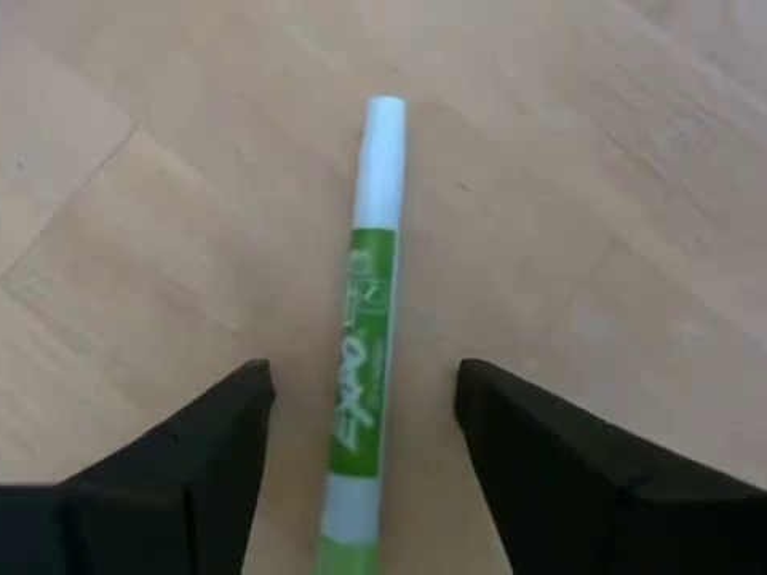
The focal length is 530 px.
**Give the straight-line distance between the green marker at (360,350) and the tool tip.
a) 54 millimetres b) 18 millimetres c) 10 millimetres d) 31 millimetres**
d

